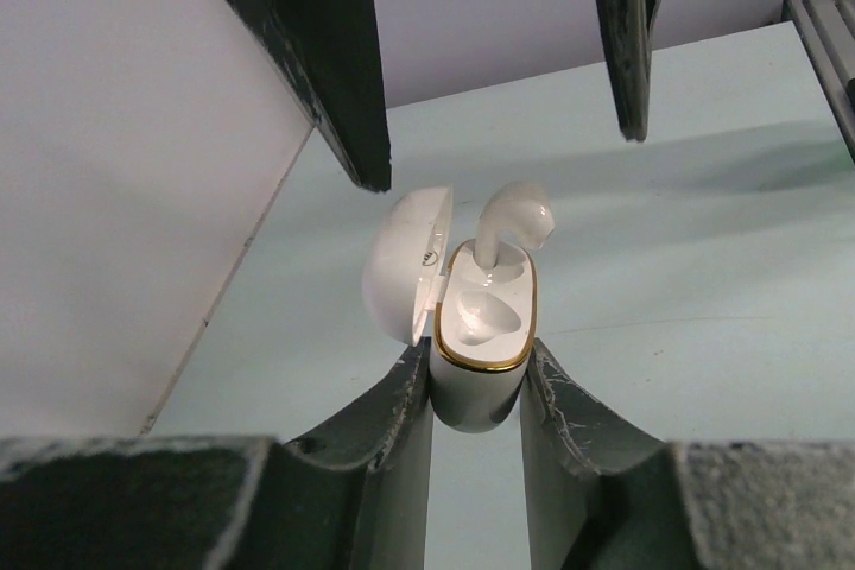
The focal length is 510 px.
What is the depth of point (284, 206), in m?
0.732
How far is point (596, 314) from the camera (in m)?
0.455
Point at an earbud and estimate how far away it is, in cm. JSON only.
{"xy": [517, 208], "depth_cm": 12.8}
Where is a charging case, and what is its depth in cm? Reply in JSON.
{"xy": [479, 303], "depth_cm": 12.0}
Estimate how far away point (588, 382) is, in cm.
41.7
